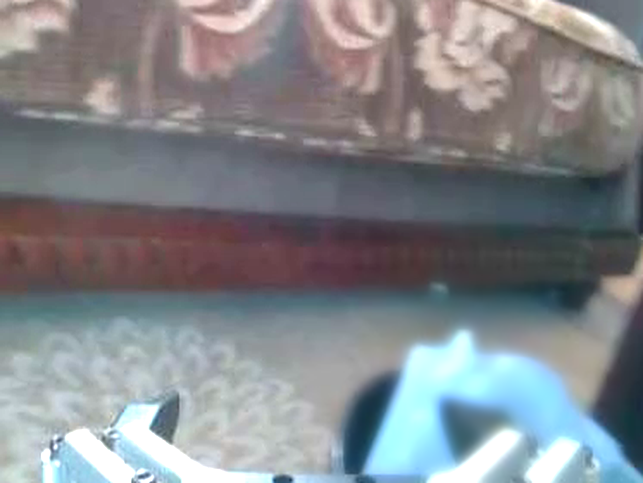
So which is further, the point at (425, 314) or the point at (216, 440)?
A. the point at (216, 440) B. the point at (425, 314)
B. the point at (425, 314)

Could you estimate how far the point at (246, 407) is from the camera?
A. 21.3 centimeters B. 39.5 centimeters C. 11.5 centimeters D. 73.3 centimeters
D. 73.3 centimeters

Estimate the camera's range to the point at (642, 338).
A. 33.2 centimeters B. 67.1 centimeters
B. 67.1 centimeters

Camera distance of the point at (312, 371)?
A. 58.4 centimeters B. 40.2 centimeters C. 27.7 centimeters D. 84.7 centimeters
D. 84.7 centimeters

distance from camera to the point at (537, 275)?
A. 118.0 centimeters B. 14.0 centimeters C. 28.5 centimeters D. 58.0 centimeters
A. 118.0 centimeters

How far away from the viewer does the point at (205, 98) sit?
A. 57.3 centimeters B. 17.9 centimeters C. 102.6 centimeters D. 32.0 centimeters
A. 57.3 centimeters

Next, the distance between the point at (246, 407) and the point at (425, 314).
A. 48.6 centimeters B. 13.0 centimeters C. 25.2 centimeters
A. 48.6 centimeters

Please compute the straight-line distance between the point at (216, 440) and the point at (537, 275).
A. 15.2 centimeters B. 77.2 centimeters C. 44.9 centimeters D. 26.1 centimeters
B. 77.2 centimeters

